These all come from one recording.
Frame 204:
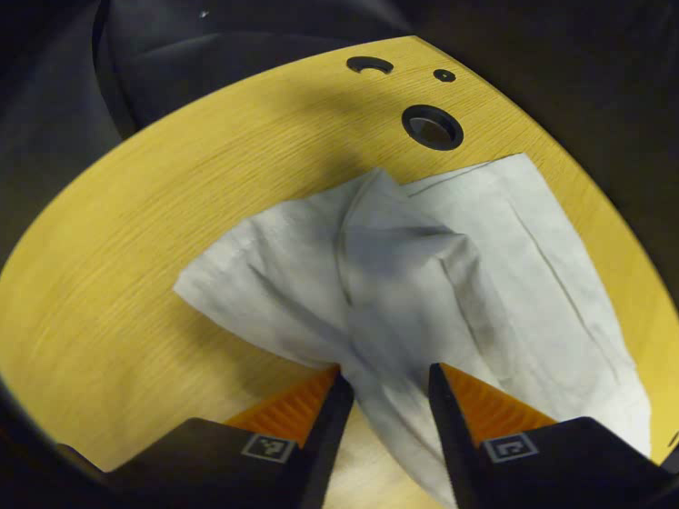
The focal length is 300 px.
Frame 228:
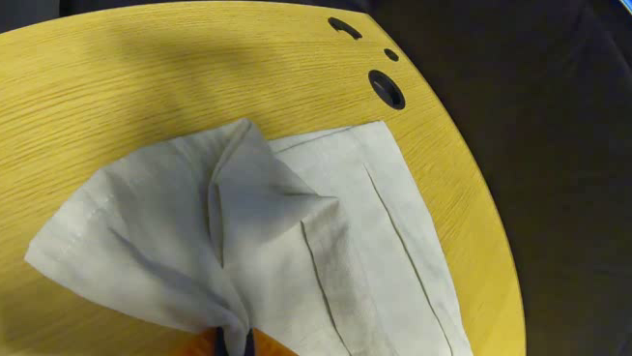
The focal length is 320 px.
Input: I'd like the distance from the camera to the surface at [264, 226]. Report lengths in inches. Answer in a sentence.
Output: The camera sees the surface at [264, 226] at a depth of 5.8 inches.
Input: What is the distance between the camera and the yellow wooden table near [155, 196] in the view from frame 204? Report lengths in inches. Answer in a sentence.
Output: The yellow wooden table near [155, 196] in the view from frame 204 lies at roughly 6.8 inches from the camera.
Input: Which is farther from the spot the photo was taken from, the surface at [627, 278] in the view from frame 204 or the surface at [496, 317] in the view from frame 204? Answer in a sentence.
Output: Of the pair the surface at [627, 278] in the view from frame 204 and the surface at [496, 317] in the view from frame 204, the one farther out is the surface at [627, 278] in the view from frame 204.
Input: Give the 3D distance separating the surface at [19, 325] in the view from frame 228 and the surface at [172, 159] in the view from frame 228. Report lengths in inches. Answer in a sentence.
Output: The surface at [172, 159] in the view from frame 228 lies at a distance from the surface at [19, 325] in the view from frame 228 of about 4.6 inches.
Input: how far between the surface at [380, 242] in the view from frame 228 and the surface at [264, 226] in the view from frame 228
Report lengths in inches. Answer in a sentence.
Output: Between the surface at [380, 242] in the view from frame 228 and the surface at [264, 226] in the view from frame 228, the distance is 3.5 inches.
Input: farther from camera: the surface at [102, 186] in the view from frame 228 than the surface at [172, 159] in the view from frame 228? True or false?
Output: false
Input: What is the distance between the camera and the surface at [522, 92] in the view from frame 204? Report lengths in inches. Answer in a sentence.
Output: The surface at [522, 92] in the view from frame 204 sits 8.8 inches from the camera.
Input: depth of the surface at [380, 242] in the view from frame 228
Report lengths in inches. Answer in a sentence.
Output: The distance from the camera to the surface at [380, 242] in the view from frame 228 is 7.9 inches.
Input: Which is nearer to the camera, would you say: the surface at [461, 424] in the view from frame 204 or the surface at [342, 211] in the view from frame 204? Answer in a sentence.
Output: In the comparison between the surface at [461, 424] in the view from frame 204 and the surface at [342, 211] in the view from frame 204, the closer to the camera is the surface at [461, 424] in the view from frame 204.
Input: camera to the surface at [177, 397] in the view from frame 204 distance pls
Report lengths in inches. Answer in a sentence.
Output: The z-distance from the camera to the surface at [177, 397] in the view from frame 204 is 5.4 inches.
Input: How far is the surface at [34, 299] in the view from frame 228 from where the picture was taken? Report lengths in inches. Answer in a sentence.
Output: The distance from the camera to the surface at [34, 299] in the view from frame 228 is 3.1 inches.
